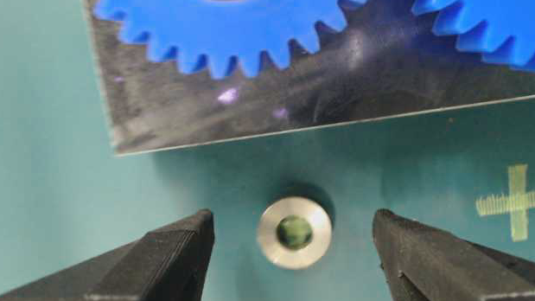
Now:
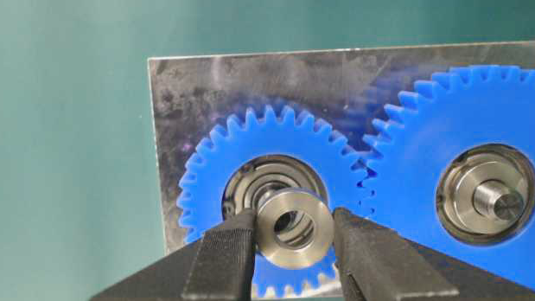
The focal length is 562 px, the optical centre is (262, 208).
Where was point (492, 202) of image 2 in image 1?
out of view
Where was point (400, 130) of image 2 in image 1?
out of view
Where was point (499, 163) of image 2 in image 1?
out of view
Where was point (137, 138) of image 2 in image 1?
out of view
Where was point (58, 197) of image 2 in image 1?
out of view
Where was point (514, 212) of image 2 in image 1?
out of view
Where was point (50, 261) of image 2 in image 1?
out of view
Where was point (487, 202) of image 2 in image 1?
out of view
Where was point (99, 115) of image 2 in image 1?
out of view
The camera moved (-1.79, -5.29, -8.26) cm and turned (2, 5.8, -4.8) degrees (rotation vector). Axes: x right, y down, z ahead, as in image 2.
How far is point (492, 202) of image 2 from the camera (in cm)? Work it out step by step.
Same point in image 1: out of view, so can't triangulate
Depth: about 17.4 cm
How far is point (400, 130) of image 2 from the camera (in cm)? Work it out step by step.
Same point in image 1: out of view, so can't triangulate
Depth: about 18.0 cm
